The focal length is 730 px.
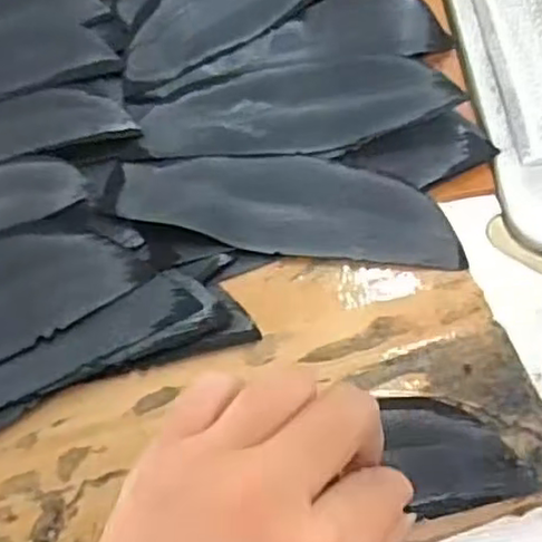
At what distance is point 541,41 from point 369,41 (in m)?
0.078

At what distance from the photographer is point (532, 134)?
31.5 cm

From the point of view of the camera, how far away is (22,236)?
11.59 inches

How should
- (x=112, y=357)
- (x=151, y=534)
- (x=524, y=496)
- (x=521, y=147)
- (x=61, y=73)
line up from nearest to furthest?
(x=151, y=534)
(x=524, y=496)
(x=112, y=357)
(x=521, y=147)
(x=61, y=73)

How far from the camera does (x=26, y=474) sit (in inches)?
10.61

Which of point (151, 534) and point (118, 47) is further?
point (118, 47)

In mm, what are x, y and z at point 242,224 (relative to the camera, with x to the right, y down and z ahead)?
(-12, -19, 305)

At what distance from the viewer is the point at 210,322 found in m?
0.289

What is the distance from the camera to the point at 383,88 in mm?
327

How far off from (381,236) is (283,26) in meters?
0.124

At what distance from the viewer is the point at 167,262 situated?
0.299 meters

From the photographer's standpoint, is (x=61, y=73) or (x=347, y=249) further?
(x=61, y=73)

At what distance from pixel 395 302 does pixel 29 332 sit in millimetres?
143

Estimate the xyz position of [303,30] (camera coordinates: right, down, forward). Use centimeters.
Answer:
(1.6, -11.6, 35.0)

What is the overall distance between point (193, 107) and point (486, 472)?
0.652ft

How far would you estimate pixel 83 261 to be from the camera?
29.2 centimetres

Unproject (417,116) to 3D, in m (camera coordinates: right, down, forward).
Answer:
(0.064, -0.068, 0.317)

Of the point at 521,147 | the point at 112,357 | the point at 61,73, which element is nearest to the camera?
the point at 112,357

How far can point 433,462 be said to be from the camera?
0.851 ft

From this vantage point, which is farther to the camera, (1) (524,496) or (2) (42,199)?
(2) (42,199)

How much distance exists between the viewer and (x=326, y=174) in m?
0.315

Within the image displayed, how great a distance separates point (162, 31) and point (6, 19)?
0.080 meters

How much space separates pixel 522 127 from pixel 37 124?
215 mm
